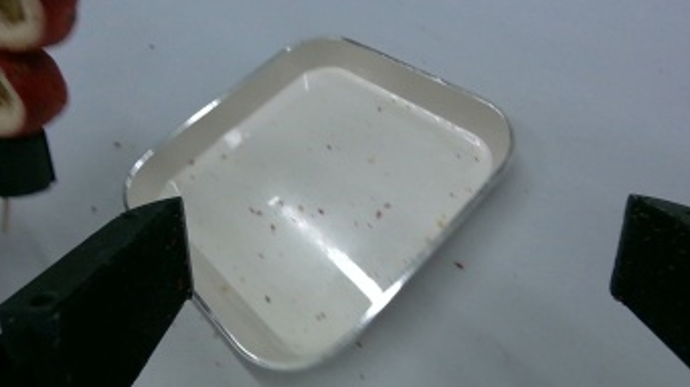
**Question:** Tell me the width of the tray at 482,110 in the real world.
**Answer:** 15.5 cm

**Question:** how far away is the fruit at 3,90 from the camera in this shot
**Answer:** 13.7 cm

